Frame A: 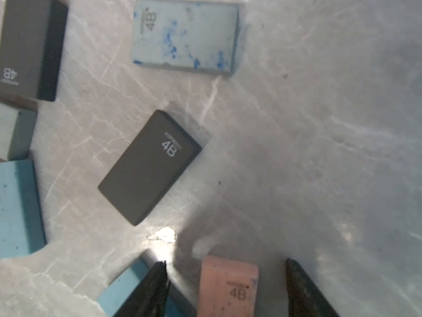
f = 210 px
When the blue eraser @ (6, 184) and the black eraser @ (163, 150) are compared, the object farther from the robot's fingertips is the blue eraser.
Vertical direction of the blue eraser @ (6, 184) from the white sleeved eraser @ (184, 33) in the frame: down
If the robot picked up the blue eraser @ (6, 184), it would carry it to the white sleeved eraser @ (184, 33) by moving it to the right in the frame.
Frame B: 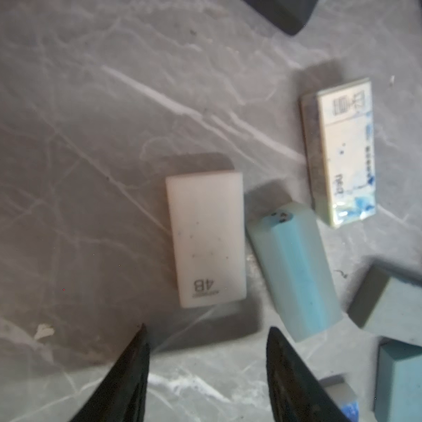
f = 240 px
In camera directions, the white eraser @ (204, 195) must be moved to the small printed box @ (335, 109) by 39 millimetres right, 24 millimetres up and 4 millimetres back.
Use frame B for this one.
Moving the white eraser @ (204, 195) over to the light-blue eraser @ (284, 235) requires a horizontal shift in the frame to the right.
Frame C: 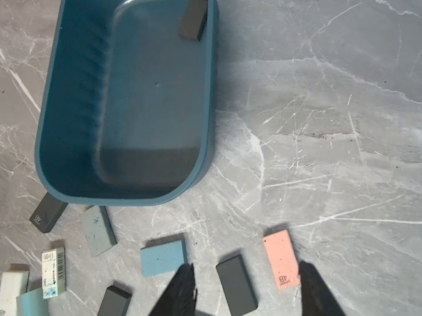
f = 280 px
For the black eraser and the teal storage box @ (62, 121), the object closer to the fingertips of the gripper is the black eraser.
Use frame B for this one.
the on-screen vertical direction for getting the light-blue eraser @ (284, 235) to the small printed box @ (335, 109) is up
